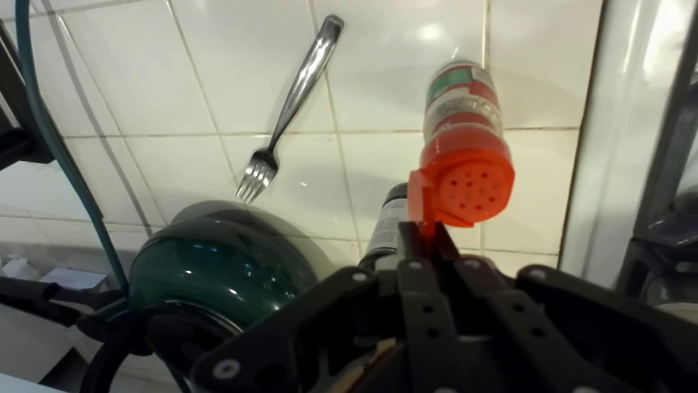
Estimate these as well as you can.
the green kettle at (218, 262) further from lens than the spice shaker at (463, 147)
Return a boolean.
true
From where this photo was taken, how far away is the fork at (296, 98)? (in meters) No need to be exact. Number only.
0.30
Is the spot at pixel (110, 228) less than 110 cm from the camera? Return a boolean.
true
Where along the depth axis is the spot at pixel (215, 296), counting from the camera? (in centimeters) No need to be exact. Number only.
35
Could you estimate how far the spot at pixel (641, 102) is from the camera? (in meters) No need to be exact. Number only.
0.24
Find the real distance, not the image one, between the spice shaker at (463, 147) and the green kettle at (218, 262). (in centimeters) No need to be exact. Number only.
27
